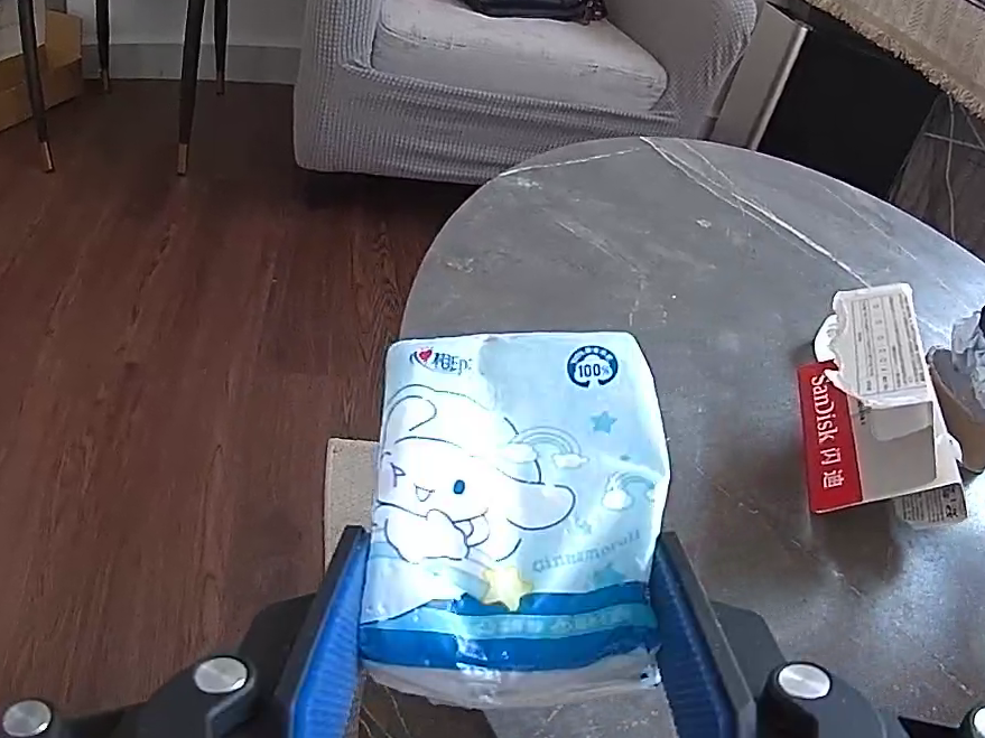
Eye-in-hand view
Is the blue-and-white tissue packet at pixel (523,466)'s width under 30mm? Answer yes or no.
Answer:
no
